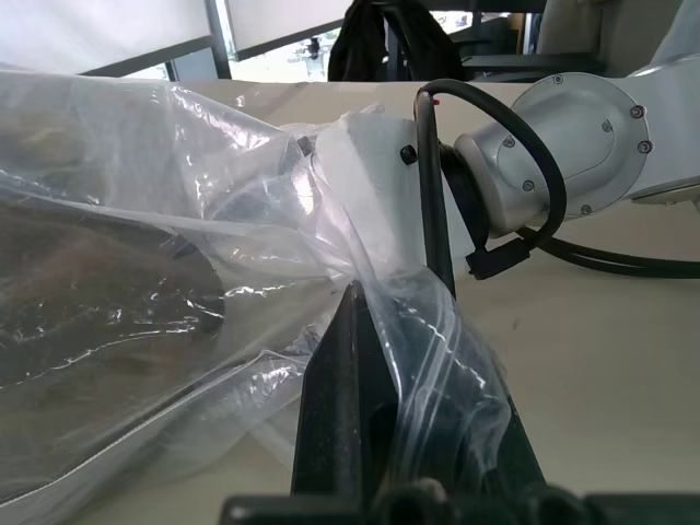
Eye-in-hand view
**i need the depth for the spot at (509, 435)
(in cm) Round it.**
6 cm

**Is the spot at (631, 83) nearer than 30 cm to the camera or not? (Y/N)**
Y

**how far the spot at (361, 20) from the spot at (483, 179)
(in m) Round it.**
1.03 m

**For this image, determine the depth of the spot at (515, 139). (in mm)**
167 mm

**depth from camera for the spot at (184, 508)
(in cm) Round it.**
15 cm

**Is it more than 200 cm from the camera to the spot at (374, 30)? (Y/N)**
N

